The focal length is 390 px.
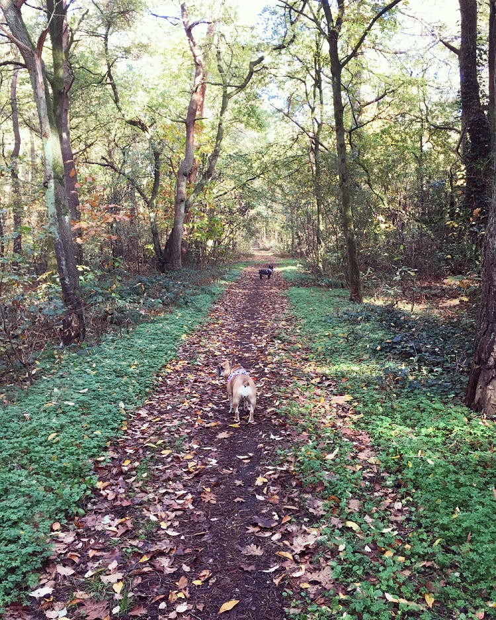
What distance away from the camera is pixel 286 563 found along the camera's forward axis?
3.46 metres

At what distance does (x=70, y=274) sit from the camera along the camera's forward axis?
8141mm

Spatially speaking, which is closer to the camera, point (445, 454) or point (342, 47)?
point (445, 454)

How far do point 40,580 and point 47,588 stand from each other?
5.3 inches

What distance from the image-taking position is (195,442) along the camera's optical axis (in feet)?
18.0

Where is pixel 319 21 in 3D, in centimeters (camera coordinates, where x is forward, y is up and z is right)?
(1295, 949, 236)

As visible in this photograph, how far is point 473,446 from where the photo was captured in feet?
14.4

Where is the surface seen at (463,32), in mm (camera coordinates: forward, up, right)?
(12242, 8617, 6702)

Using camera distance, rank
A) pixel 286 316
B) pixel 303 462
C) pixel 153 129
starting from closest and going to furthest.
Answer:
pixel 303 462
pixel 286 316
pixel 153 129

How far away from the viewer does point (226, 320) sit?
12.3 metres

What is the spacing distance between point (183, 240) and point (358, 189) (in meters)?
8.04

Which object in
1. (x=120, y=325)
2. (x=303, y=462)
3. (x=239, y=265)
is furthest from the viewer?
(x=239, y=265)

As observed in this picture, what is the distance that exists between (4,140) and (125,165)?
48.7 feet

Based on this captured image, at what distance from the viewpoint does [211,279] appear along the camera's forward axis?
18.7 metres

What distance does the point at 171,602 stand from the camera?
10.4 feet

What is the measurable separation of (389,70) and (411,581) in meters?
18.1

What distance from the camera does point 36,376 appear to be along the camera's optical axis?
6.65 meters

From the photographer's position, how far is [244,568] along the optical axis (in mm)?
3445

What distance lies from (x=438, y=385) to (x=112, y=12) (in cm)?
1536

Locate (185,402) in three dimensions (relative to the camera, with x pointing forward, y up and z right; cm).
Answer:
(665, -156, -106)

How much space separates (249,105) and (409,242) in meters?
10.4

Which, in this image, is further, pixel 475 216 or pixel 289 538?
pixel 475 216
